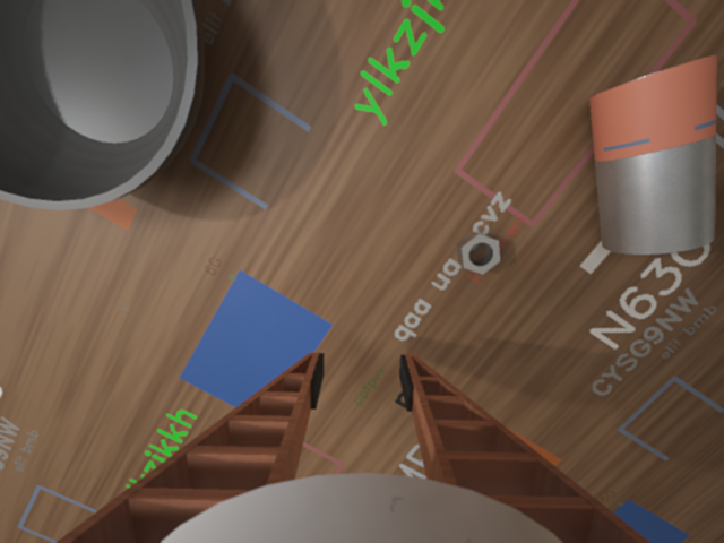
The distance between the lens and the battery located at 657,160 is 0.104m.
Seen from the camera, the nut located at 488,257 lies at a depth of 0.140m.
The spot at pixel 516,170 is at a depth of 0.134m.
The spot at pixel 531,275 is at a depth of 0.147m.
